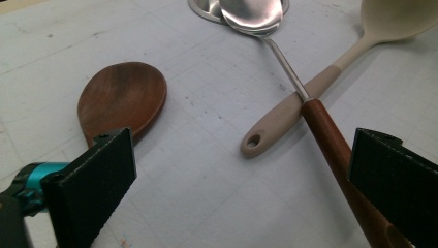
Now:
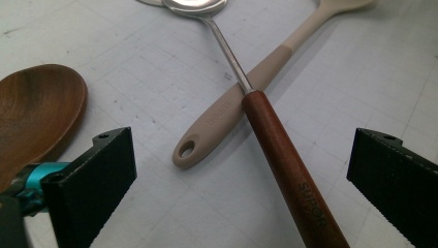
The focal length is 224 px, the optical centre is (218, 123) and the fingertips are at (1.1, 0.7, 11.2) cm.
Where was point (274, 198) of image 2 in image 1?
[326, 190]
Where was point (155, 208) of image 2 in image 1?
[224, 186]
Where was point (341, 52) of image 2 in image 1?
[383, 76]
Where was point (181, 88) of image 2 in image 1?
[242, 92]
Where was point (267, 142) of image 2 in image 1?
[325, 141]
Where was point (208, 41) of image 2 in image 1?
[264, 56]
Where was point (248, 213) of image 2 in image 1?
[303, 200]
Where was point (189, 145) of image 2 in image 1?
[254, 138]
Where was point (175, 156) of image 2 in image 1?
[243, 146]
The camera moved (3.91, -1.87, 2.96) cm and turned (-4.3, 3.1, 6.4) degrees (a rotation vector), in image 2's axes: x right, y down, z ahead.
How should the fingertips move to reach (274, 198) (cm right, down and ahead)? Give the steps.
Match in image 1: (326, 190)
Lens distortion: small
With the camera's turn undone = (326, 190) rotated by (4.3, -3.1, -6.4) degrees = (315, 160)
Parallax in x = 315 - 274 = 41 px
Pixels from centre = 315 - 218 = 97 px
Depth = (focal length · move right - pixels from centre · move ahead) / parallax = (224 · 3.91 - 97 · 2.96) / 41 = (875.84 - 287.12) / 41 = 588.72 / 41 = 14.4 cm
Right of the camera = (x - centre x) · depth / focal length = (274 - 218) · 14.4 / 224 = 3.6 cm
Down from the camera = (y - centre y) · depth / focal length = (198 - 123) · 14.4 / 224 = 4.8 cm
Offset = (right, down, depth) - fingertips = (3.6, 4.8, 14.4) - (1.1, 0.7, 11.2) = (2.5, 4.1, 3.2) cm
Between the fingers? no
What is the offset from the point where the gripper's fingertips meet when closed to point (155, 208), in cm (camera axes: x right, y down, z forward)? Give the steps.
Match in image 1: (224, 186)
Lens distortion: small
With the camera's turn undone = (224, 186) rotated by (4.3, -3.1, -6.4) degrees = (218, 168)
Parallax in x = 218 - 155 = 63 px
Pixels from centre = 218 - 218 = 0 px
Depth = (focal length · move right - pixels from centre · move ahead) / parallax = (224 · 3.91 - 0 · 2.96) / 63 = (875.84 - 0) / 63 = 875.84 / 63 = 13.9 cm
Right of the camera = (x - centre x) · depth / focal length = (155 - 218) · 13.9 / 224 = -3.9 cm
Down from the camera = (y - centre y) · depth / focal length = (208 - 123) · 13.9 / 224 = 5.3 cm
Offset = (right, down, depth) - fingertips = (-3.9, 5.3, 13.9) - (1.1, 0.7, 11.2) = (-5.0, 4.6, 2.7) cm
Between the fingers? no
